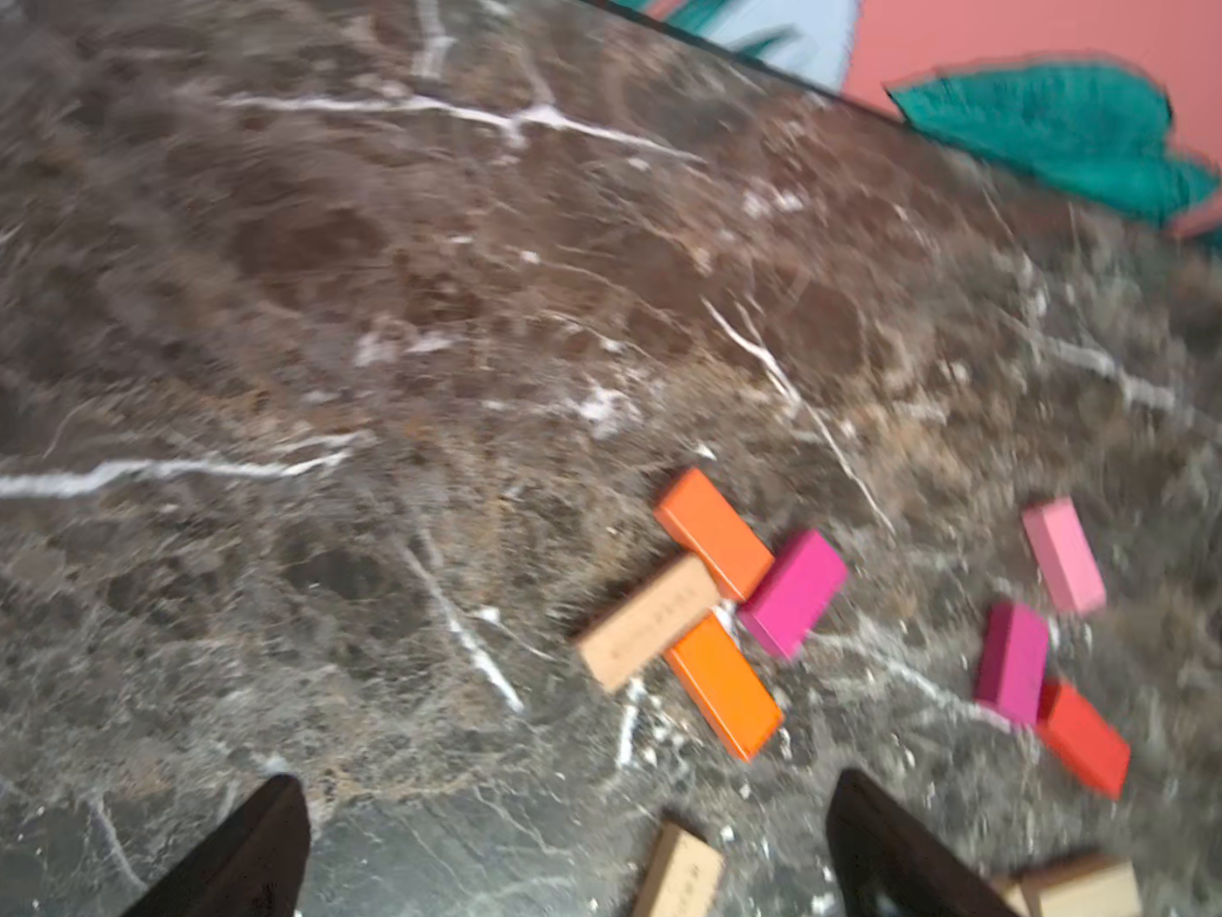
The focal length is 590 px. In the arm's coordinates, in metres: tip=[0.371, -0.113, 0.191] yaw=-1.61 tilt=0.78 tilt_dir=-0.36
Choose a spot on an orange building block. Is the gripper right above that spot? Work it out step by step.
Orange building block: pixel (718, 676)
Spot straight below the gripper: (444, 701)
Offset right in the picture ≈ 0.127 m
Offset up in the picture ≈ 0.008 m
Picture right, in the arm's axes = (cos(yaw), sin(yaw)) = (cos(-1.61), sin(-1.61)) = (-0.039, -0.999)
Picture up, in the arm's axes = (-sin(yaw), cos(yaw)) = (0.999, -0.039)
Move = offset right × picture right + offset up × picture up = 0.127 × (-0.039, -0.999) + 0.008 × (0.999, -0.039) = (0.003, -0.127) m
Target = tip + move = (0.371, -0.113) + (0.003, -0.127) = (0.374, -0.240) m
Length of the move = √(0.003² + (-0.127)²) = 0.127 m
Lined up (within 0.02 m)? 0.127 ≥ 0.02, so no
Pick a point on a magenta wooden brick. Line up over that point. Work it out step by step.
Magenta wooden brick: pixel (781, 611)
Spot straight below the gripper: (444, 701)
Offset right in the picture ≈ 0.166 m
Offset up in the picture ≈ 0.038 m
Picture right, in the arm's axes = (cos(yaw), sin(yaw)) = (cos(-1.61), sin(-1.61)) = (-0.039, -0.999)
Picture up, in the arm's axes = (-sin(yaw), cos(yaw)) = (0.999, -0.039)
Move = offset right × picture right + offset up × picture up = 0.166 × (-0.039, -0.999) + 0.038 × (0.999, -0.039) = (0.031, -0.167) m
Target = tip + move = (0.371, -0.113) + (0.031, -0.167) = (0.402, -0.280) m
Length of the move = √(0.031² + (-0.167)²) = 0.170 m
Lined up before the move (within 0.02 m)? 0.170 ≥ 0.02, so no
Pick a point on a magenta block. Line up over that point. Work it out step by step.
Magenta block: pixel (1019, 633)
Spot straight below the gripper: (444, 701)
Offset right in the picture ≈ 0.330 m
Offset up in the picture ≈ 0.027 m
Picture right, in the arm's axes = (cos(yaw), sin(yaw)) = (cos(-1.61), sin(-1.61)) = (-0.039, -0.999)
Picture up, in the arm's axes = (-sin(yaw), cos(yaw)) = (0.999, -0.039)
Move = offset right × picture right + offset up × picture up = 0.330 × (-0.039, -0.999) + 0.027 × (0.999, -0.039) = (0.014, -0.331) m
Target = tip + move = (0.371, -0.113) + (0.014, -0.331) = (0.385, -0.444) m
Length of the move = √(0.014² + (-0.331)²) = 0.331 m
Lined up before the move (within 0.02 m)? 0.331 ≥ 0.02, so no
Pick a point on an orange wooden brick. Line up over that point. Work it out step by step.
Orange wooden brick: pixel (1076, 735)
Spot straight below the gripper: (444, 701)
Offset right in the picture ≈ 0.363 m
Offset up in the picture ≈ -0.027 m
Picture right, in the arm's axes = (cos(yaw), sin(yaw)) = (cos(-1.61), sin(-1.61)) = (-0.039, -0.999)
Picture up, in the arm's axes = (-sin(yaw), cos(yaw)) = (0.999, -0.039)
Move = offset right × picture right + offset up × picture up = 0.363 × (-0.039, -0.999) + (-0.027) × (0.999, -0.039) = (-0.041, -0.362) m
Target = tip + move = (0.371, -0.113) + (-0.041, -0.362) = (0.330, -0.475) m
Length of the move = √((-0.041)² + (-0.362)²) = 0.364 m
Lined up before the move (within 0.02 m)? 0.364 ≥ 0.02, so no
